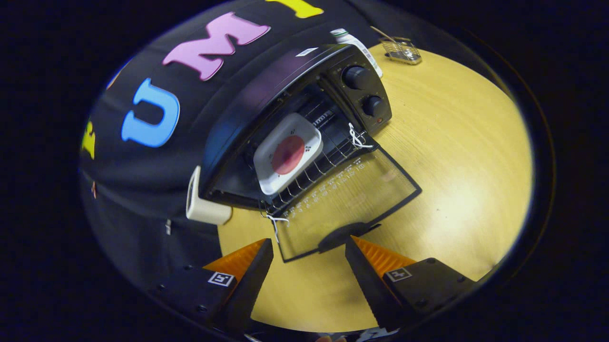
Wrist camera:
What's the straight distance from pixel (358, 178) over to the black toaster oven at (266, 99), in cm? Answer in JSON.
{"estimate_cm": 20.9}
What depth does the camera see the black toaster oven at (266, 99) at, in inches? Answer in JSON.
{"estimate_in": 5.9}
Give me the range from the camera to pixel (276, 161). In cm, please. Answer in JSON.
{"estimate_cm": 29.2}
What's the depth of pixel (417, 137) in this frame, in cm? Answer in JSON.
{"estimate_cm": 21.8}
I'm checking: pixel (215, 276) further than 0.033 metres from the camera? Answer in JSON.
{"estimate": true}
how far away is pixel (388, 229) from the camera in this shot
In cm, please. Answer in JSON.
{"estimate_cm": 20.7}
